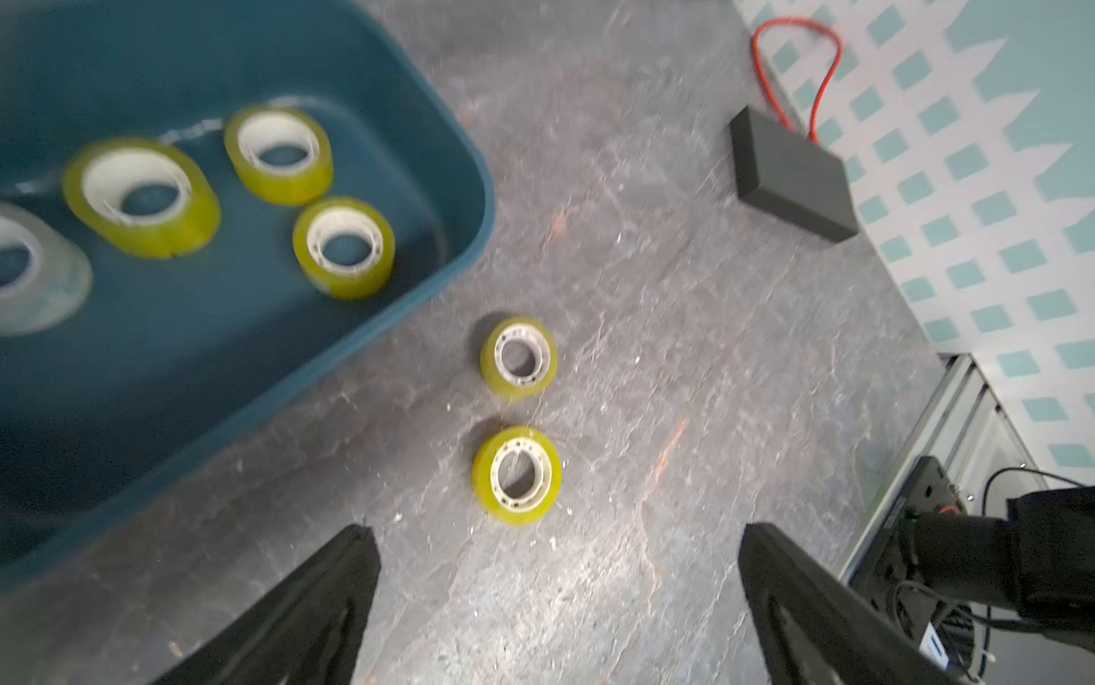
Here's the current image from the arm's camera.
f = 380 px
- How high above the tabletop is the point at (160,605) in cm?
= 0.0
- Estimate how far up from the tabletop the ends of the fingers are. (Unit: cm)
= 13.2
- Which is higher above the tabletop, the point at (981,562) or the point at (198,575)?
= point at (981,562)
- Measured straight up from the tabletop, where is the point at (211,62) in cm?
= 3.2
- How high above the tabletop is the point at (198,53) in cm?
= 3.7
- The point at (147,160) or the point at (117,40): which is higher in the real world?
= point at (117,40)
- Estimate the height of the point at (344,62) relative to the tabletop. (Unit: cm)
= 4.2
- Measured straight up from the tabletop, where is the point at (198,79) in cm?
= 2.5
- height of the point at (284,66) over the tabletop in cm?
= 2.8
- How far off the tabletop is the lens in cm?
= 22.9
